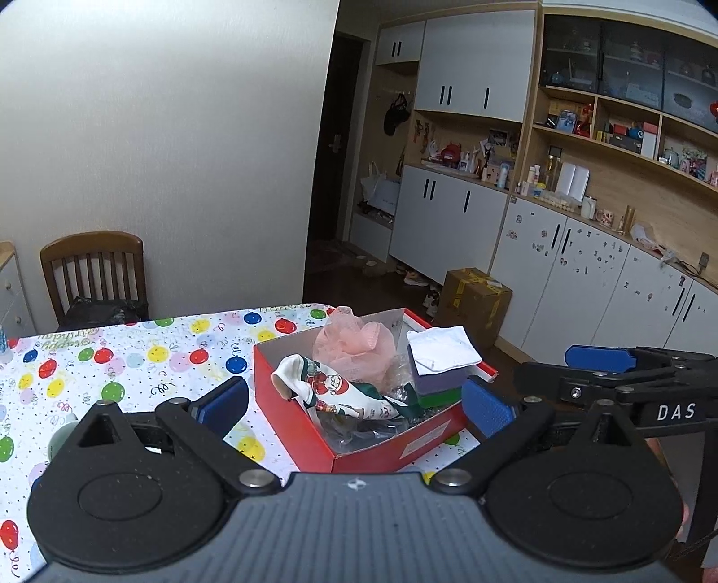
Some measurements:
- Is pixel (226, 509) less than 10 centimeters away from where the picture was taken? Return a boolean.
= true
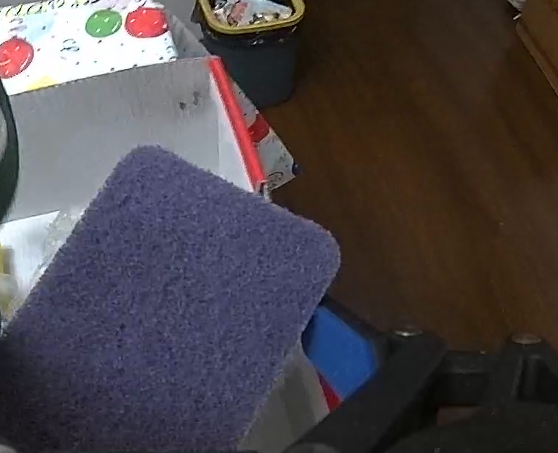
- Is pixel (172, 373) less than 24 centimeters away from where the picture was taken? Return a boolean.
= true
